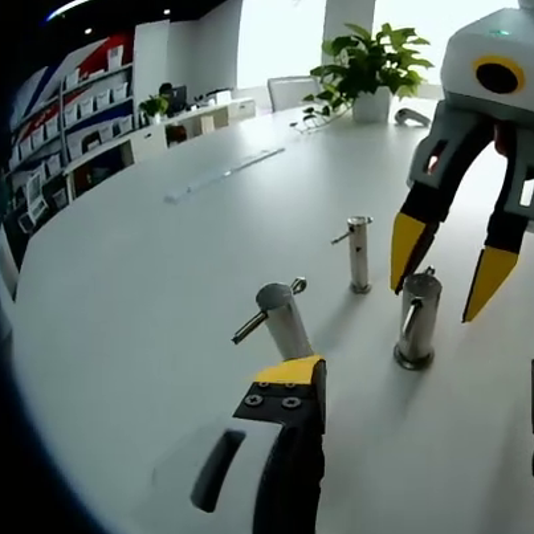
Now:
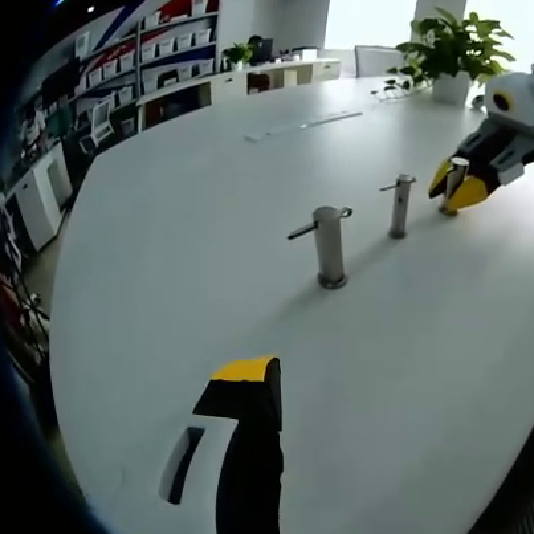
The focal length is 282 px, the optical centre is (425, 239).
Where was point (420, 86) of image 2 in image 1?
[340, 110]
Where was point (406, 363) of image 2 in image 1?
[428, 447]
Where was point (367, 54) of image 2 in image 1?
[281, 87]
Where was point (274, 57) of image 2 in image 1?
[190, 105]
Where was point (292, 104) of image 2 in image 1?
[211, 151]
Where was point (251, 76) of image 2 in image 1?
[168, 128]
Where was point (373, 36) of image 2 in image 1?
[284, 68]
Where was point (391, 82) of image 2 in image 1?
[310, 111]
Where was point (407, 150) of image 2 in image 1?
[342, 181]
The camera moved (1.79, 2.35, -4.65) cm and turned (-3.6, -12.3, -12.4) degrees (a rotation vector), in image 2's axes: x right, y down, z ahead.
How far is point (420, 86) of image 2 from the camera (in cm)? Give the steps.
In image 1: (340, 110)
Lens distortion: too large to triangulate
Depth ≈ 99.4 cm
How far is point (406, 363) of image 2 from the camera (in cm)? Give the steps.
In image 1: (428, 447)
Lens distortion: too large to triangulate
Depth ≈ 17.7 cm
